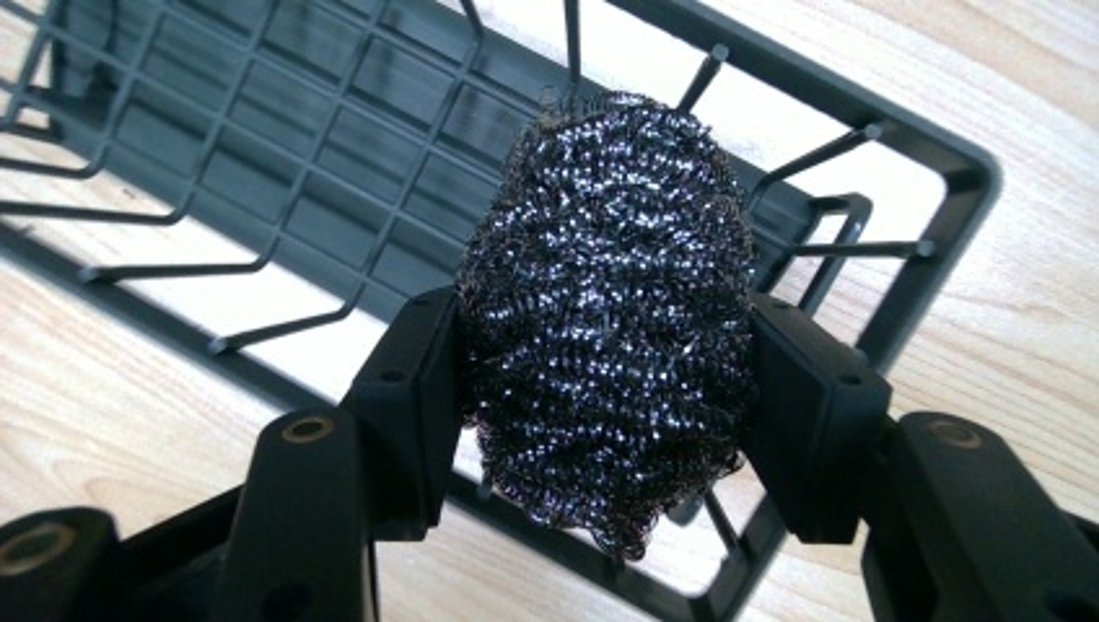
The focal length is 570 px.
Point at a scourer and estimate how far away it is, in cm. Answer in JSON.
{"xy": [605, 270], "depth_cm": 7.0}
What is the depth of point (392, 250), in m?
0.177
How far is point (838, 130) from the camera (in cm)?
18.4
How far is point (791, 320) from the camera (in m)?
0.090
